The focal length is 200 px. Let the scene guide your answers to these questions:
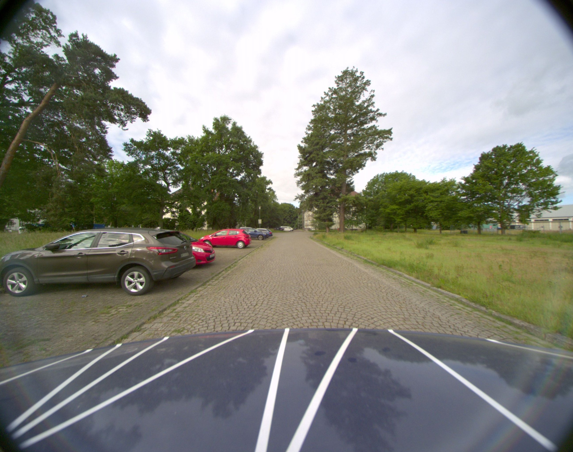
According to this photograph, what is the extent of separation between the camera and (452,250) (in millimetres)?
13504

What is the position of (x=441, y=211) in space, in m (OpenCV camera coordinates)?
(27.19, -2.98, 35.60)

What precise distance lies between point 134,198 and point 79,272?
3522cm

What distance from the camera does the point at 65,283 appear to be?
457 centimetres

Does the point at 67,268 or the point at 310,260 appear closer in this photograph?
the point at 67,268

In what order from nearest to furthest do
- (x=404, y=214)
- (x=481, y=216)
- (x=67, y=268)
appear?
(x=67, y=268), (x=481, y=216), (x=404, y=214)

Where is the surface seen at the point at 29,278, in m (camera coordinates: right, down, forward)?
(-5.79, 1.13, 4.52)

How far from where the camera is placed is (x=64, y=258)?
4588 millimetres

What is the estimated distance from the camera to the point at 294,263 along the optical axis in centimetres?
915

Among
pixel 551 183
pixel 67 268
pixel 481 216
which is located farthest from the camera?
pixel 481 216

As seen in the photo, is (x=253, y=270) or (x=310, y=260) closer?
(x=253, y=270)

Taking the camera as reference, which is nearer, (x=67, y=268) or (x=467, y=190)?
(x=67, y=268)

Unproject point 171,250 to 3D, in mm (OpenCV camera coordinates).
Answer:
(-2956, 573, 5109)

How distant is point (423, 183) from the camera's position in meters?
38.8

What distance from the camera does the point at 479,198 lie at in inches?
1035

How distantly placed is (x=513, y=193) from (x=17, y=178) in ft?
166

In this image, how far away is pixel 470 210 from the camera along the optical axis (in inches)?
1035

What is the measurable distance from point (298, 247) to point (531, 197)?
89.3 feet

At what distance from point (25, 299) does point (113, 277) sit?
2.11 meters

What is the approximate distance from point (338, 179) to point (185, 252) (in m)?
31.6

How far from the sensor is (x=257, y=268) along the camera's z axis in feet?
27.0

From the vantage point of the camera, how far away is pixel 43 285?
4.51m

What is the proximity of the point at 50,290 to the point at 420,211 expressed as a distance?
160ft
